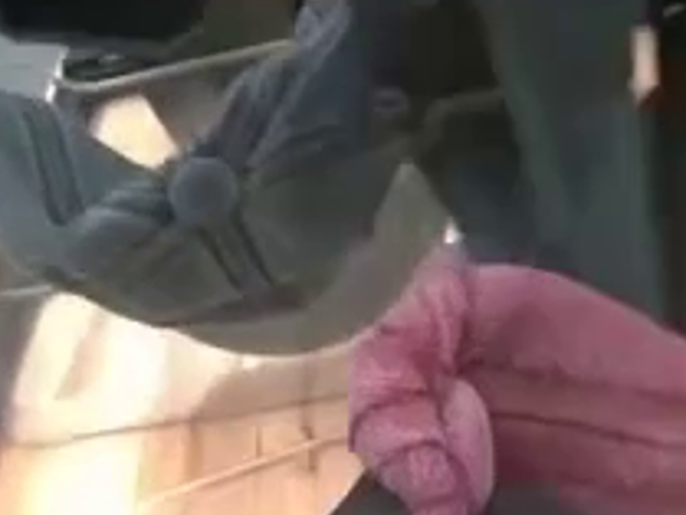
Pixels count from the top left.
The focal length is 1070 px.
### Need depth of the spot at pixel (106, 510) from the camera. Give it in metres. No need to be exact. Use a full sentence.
Seen from the camera, the spot at pixel (106, 510) lies at a depth of 0.41 m.

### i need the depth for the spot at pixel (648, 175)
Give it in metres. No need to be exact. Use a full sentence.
The range from the camera to the spot at pixel (648, 175) is 0.13 m.

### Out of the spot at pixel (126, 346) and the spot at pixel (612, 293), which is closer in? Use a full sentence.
Of the spot at pixel (126, 346) and the spot at pixel (612, 293), the lower depth value goes to the spot at pixel (612, 293).

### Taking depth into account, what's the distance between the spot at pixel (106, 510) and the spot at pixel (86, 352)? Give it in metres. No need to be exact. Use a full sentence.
A straight line from the spot at pixel (106, 510) to the spot at pixel (86, 352) would be 0.10 m long.

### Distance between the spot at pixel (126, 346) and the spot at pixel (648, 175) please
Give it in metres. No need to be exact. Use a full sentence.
Measured point to point, the spot at pixel (126, 346) and the spot at pixel (648, 175) are 0.39 m apart.

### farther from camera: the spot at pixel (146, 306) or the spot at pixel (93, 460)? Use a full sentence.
Between the spot at pixel (146, 306) and the spot at pixel (93, 460), the object deeper in the scene is the spot at pixel (93, 460).

